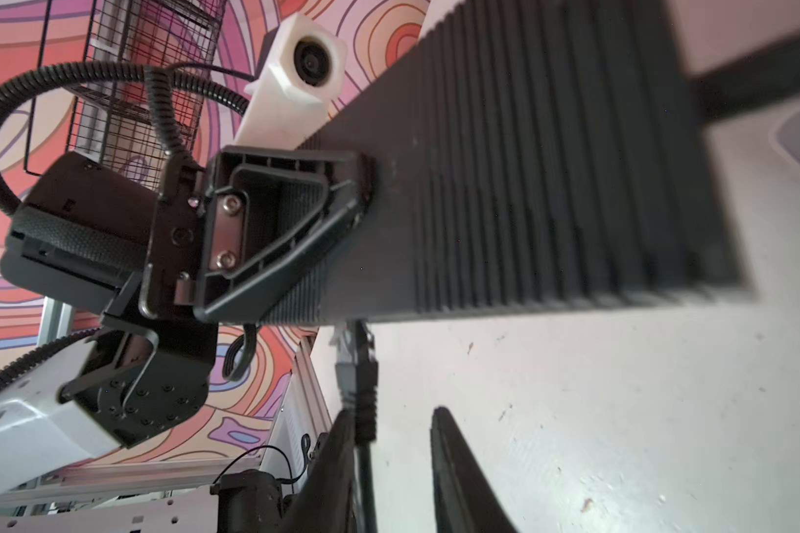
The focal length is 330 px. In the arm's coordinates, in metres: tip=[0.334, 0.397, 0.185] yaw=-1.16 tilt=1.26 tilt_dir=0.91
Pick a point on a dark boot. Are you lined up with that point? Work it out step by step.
Dark boot: pixel (360, 392)
Where the gripper would land if lowered straight down: (646, 430)
Gap right in the picture ≈ -0.005 m
Gap up in the picture ≈ 0.009 m
Picture right, in the arm's axes = (cos(yaw), sin(yaw)) = (cos(-1.16), sin(-1.16)) = (0.399, -0.917)
Picture up, in the arm's axes = (-sin(yaw), cos(yaw)) = (0.917, 0.399)
Move = gap right × picture right + gap up × picture up = -0.005 × (0.399, -0.917) + 0.009 × (0.917, 0.399) = (0.006, 0.008) m
Target = tip + move = (0.334, 0.397) + (0.006, 0.008) = (0.340, 0.405) m
Distance to move = √(0.006² + 0.008²) = 0.010 m
Lined up (within 0.02 m)? 0.010 < 0.02, so yes
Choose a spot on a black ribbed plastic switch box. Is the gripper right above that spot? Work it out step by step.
Black ribbed plastic switch box: pixel (523, 149)
Where the gripper would land if lowered straight down: (646, 430)
Gap right in the picture ≈ 0.066 m (as if seen from straight overhead; perspective puts the point's pixel left of the landing spot)
Gap up in the picture ≈ 0.039 m
Picture right, in the arm's axes = (cos(yaw), sin(yaw)) = (cos(-1.16), sin(-1.16)) = (0.399, -0.917)
Picture up, in the arm's axes = (-sin(yaw), cos(yaw)) = (0.917, 0.399)
Move = gap right × picture right + gap up × picture up = 0.066 × (0.399, -0.917) + 0.039 × (0.917, 0.399) = (0.062, -0.045) m
Target = tip + move = (0.334, 0.397) + (0.062, -0.045) = (0.396, 0.352) m
Distance to move = √(0.062² + (-0.045)²) = 0.077 m
Lined up (within 0.02 m)? 0.077 ≥ 0.02, so no
